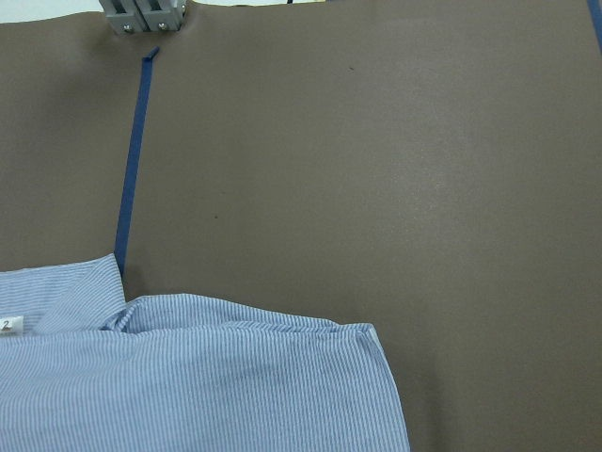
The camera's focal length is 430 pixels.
the spot at pixel (94, 301) further from lens than the spot at pixel (192, 73)
Yes or no?
Answer: No.
Distance of the spot at pixel (422, 47) from the lens?
Answer: 381 mm.
what is distance of the spot at pixel (570, 43) to the camera
Answer: 371 mm.
Is the spot at pixel (38, 39) less than 200 mm away from where the picture was taken? Yes or no?
Answer: No.
Report the depth value at the spot at pixel (502, 242).
Answer: 316 mm.
Does the spot at pixel (474, 58) fall at a range of less than 290 mm from the camera? Yes or no?
Answer: No.
How much distance lies between the spot at pixel (502, 242) and the spot at pixel (38, 39), point to point?
Answer: 458 mm.
